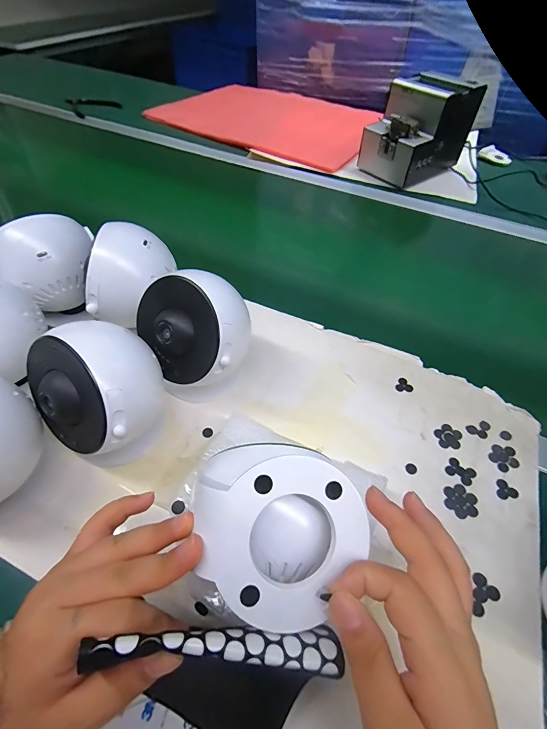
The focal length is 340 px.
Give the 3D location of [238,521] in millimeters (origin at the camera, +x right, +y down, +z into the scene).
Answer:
(-18, 81, 176)

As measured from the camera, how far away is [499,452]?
33.5 centimetres

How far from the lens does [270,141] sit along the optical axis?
2.679 ft

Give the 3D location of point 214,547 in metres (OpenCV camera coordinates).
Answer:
(-0.030, 0.094, 0.175)

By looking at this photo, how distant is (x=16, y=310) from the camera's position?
307 mm

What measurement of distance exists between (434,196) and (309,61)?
0.598 meters

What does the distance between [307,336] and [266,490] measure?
0.861 ft

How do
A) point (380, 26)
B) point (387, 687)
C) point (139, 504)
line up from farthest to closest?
point (380, 26) > point (139, 504) > point (387, 687)

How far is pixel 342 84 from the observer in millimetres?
947

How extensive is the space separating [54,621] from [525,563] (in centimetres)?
33.3

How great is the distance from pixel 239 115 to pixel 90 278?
82.6 cm

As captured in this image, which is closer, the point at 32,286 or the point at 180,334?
the point at 180,334

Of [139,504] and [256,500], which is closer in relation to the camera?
[256,500]

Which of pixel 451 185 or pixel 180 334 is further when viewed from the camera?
pixel 451 185

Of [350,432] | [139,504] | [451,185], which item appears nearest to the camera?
[139,504]

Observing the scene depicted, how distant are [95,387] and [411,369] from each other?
0.322m

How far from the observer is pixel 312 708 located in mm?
221

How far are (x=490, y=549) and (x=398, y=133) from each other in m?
0.686

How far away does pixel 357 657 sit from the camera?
156 millimetres

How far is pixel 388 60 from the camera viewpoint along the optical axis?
872mm

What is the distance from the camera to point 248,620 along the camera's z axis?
0.170 meters

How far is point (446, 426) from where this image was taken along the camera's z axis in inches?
13.86

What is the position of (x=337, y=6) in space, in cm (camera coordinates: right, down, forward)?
(15.4, -86.4, 82.4)
